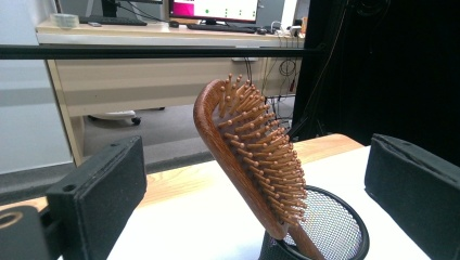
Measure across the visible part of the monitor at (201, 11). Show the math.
True span: about 59.6 cm
Edges: (169, 11), (256, 11)
Span in the image = 256 - 169 = 87 px
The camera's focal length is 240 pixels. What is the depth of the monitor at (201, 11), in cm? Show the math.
Depth = focal length * true span / span in the image = 240 * 59.6 / 87 = 164.4 cm
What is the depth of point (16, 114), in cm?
104.2
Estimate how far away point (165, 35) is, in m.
1.20
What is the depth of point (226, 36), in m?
1.36
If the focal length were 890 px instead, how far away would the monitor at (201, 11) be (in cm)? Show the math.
Depth = focal length * true span / span in the image = 890 * 59.6 / 87 = 609.7 cm
